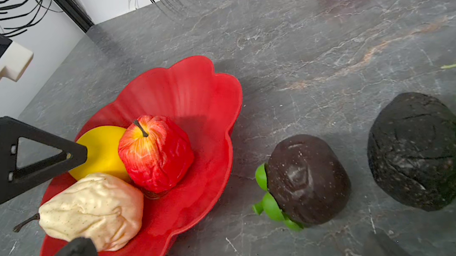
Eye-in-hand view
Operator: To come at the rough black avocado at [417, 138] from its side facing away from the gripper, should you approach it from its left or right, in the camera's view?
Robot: Right.
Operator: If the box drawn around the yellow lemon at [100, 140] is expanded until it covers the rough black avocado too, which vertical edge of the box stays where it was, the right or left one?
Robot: Left.
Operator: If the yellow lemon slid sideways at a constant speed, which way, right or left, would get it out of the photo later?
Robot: Right.
